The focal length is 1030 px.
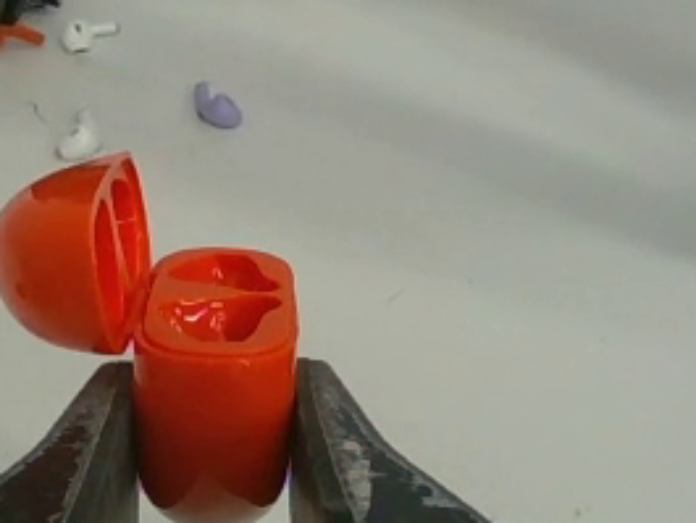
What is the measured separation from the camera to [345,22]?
0.541 meters

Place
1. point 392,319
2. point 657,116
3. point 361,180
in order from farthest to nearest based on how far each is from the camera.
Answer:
point 657,116 > point 361,180 > point 392,319

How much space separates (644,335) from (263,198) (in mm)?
160

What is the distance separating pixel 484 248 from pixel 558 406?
8.1cm

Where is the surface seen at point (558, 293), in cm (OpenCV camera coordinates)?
(8.3, 1.3, 42.2)

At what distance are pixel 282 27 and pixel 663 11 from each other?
0.236 meters

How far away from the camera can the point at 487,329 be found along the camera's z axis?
1.305 feet

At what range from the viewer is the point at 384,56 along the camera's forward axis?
524 mm

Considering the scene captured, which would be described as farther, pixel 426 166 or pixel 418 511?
pixel 426 166

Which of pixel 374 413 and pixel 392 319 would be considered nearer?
pixel 374 413

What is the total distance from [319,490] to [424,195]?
352 millimetres

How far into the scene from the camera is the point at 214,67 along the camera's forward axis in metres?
0.490

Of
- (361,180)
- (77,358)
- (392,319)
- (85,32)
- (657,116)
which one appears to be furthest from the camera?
(657,116)

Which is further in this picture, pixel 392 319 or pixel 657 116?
pixel 657 116

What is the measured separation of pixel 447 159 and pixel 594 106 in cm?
10.1

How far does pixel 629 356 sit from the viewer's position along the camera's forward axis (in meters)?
0.403

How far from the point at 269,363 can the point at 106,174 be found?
31 millimetres

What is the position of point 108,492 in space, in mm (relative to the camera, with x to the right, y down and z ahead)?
(-24, 23, 101)

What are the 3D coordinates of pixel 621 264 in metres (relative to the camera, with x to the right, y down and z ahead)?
(0.112, 0.001, 0.442)

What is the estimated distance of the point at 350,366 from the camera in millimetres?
370

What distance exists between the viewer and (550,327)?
0.407m

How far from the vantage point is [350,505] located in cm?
9.4

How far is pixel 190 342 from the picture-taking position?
0.120 metres
